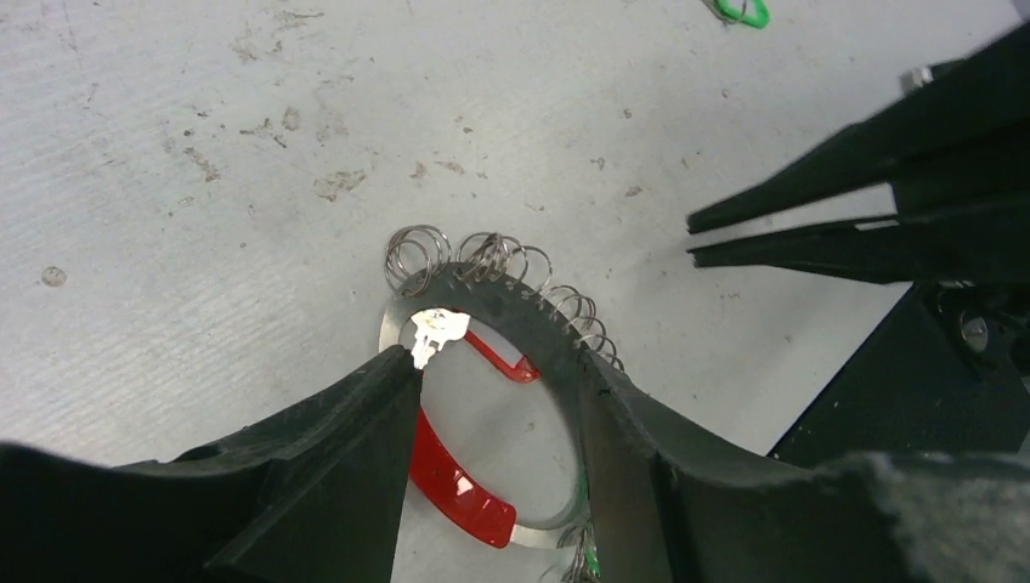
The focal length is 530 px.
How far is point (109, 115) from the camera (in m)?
0.19
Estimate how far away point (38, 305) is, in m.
0.17
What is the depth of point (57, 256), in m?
0.18
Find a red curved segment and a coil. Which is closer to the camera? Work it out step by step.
Red curved segment: pixel (477, 510), depth ≈ 20.7 cm
Coil: pixel (491, 255), depth ≈ 23.5 cm
Compare the depths: 20.7 < 23.5
Closer to the camera: red curved segment
